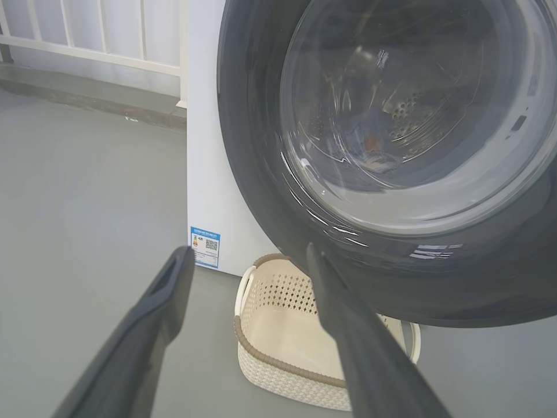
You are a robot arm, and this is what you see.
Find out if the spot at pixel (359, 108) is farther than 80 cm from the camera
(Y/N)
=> N.
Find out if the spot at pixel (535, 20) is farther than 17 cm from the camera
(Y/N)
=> Y.
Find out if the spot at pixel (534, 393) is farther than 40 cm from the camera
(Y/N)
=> Y.
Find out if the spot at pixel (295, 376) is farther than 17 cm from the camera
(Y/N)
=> Y.
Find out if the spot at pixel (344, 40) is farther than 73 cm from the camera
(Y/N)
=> N.
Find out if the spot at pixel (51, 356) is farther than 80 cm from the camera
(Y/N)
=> N.
